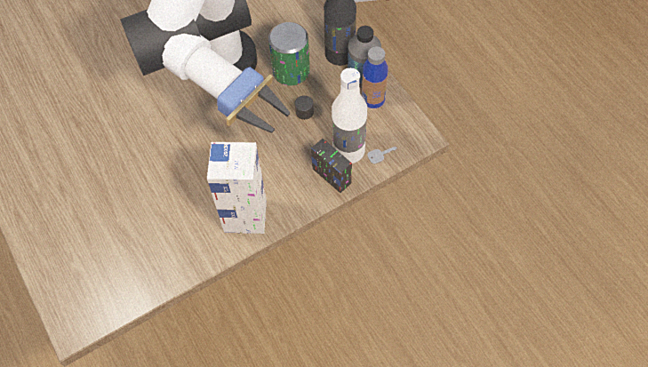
How far into the scene is the surface at [215, 31], counting from the camera? In centimeters, please. Number only.
=> 135
Which has the lower depth value, the surface at [384, 312] or the key at [379, 155]?
=> key at [379, 155]
Depth estimate for the bottle at [349, 117], please. In centimeters, please. Number only.
=> 127
